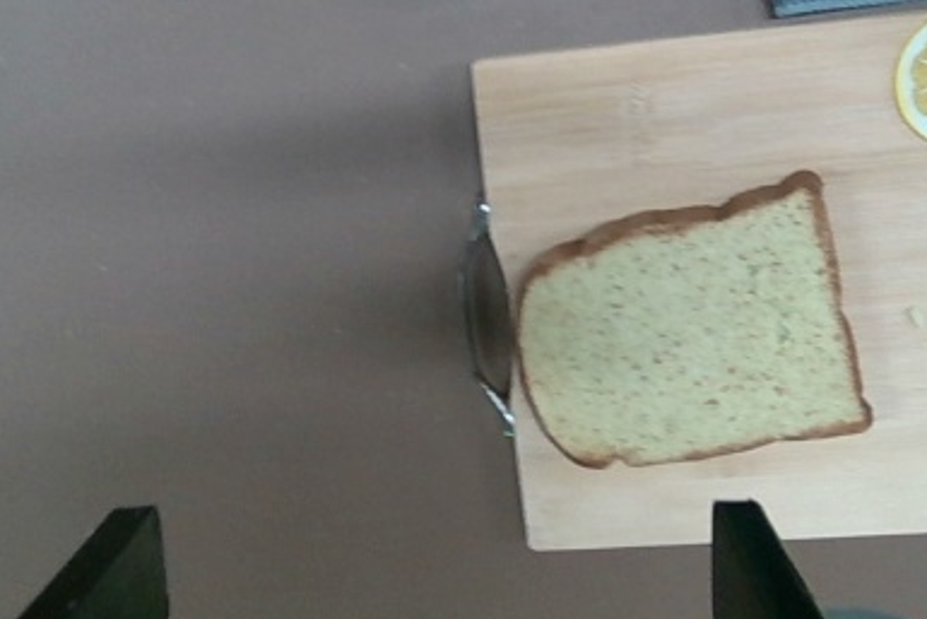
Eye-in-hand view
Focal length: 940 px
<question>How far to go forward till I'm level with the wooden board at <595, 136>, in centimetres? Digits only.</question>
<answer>25</answer>
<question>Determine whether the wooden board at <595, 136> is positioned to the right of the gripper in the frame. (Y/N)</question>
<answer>Y</answer>
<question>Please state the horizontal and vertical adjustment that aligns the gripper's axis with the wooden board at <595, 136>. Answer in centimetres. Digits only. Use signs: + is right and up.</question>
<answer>(5, 5)</answer>
